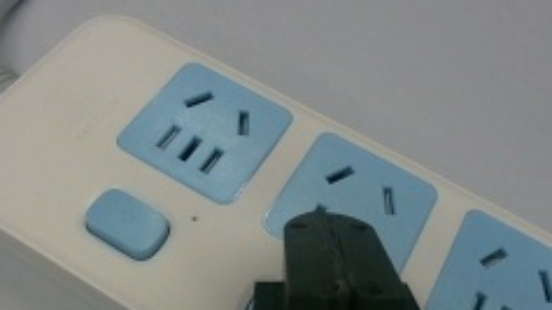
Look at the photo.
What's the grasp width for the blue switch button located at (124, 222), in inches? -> 0.5 in.
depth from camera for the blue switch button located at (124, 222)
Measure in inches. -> 4.4 in.
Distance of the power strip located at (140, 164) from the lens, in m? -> 0.122 m.
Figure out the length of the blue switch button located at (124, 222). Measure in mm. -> 18 mm.
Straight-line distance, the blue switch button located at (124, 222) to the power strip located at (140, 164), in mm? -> 17 mm.
